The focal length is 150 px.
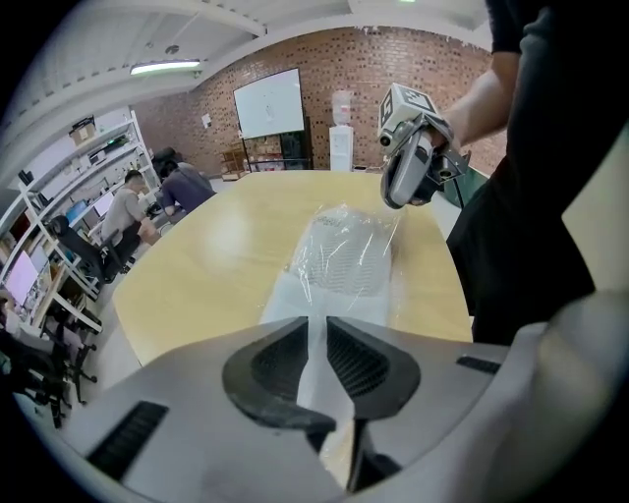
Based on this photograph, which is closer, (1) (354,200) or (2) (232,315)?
(2) (232,315)

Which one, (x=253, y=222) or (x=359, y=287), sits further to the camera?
(x=253, y=222)

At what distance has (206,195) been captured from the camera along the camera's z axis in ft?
3.882

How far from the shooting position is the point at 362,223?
0.241 metres

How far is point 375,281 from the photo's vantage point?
0.163 metres

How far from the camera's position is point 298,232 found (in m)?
0.244

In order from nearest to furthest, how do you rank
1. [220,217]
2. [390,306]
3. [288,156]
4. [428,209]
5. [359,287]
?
[390,306] → [359,287] → [428,209] → [220,217] → [288,156]

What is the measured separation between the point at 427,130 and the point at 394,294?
220 millimetres

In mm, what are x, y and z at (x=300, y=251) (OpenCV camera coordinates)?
(-22, 8, 206)

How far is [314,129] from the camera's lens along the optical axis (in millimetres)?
2088

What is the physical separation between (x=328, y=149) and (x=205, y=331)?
2.795m

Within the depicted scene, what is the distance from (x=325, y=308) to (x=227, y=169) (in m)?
3.964

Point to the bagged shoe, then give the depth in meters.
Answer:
[344,257], 0.193 meters

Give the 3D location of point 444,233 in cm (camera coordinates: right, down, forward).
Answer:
(142.1, -14.3, 132.4)

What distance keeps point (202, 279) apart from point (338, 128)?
2.402 metres

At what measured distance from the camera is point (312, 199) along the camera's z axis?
1.059 feet

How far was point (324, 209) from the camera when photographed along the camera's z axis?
0.288 meters

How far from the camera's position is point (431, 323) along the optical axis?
0.115 meters
